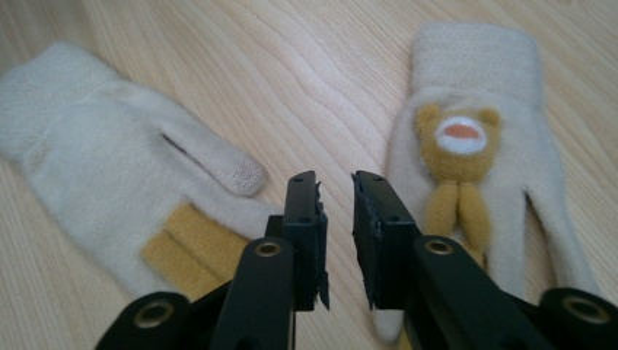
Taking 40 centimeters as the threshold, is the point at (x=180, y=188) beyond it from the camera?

no

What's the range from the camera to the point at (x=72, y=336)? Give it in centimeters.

15.5 centimeters

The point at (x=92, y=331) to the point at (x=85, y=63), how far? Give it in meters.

0.152 meters

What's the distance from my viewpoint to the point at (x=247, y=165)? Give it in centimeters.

17.8 centimeters

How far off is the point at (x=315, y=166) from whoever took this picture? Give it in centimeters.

18.3 centimeters

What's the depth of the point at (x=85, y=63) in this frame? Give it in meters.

0.190 meters

